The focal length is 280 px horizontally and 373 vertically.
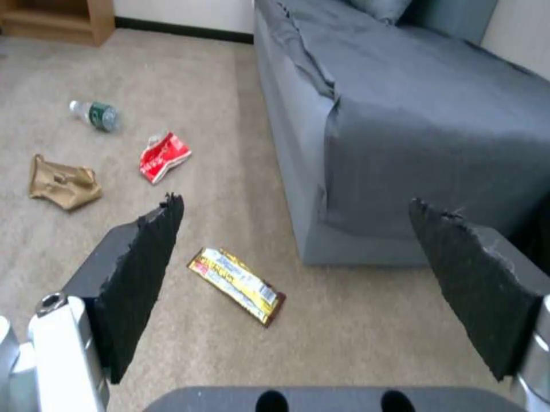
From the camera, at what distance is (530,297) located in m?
0.072

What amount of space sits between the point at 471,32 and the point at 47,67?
1.666 metres

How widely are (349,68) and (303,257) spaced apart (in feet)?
1.069

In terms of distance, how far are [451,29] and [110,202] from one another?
4.051 ft

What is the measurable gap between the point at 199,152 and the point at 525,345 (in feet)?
2.951

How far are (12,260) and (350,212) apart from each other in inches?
26.30

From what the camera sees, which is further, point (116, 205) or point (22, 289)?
point (116, 205)

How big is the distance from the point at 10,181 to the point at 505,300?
0.955 m

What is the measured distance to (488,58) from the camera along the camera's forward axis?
897 mm

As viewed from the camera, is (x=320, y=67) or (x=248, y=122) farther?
(x=248, y=122)

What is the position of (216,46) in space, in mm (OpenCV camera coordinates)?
(-361, -733, 1675)

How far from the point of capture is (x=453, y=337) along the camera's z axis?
585 mm

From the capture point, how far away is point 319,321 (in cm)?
56.7

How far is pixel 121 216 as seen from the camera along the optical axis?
0.674 metres

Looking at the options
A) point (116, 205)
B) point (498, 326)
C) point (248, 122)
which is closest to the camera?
point (498, 326)

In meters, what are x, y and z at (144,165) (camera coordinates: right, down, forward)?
(-0.370, -0.089, 0.780)

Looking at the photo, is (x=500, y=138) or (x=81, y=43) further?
(x=81, y=43)

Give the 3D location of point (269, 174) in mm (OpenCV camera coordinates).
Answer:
(-20, -79, 885)

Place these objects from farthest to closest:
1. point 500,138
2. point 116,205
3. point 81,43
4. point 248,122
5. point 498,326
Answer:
point 81,43 > point 248,122 > point 116,205 > point 500,138 > point 498,326

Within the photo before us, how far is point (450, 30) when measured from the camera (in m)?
1.040

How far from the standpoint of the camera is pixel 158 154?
810 mm

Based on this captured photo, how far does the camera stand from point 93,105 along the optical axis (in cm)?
87.3

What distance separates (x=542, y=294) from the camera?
0.235 feet
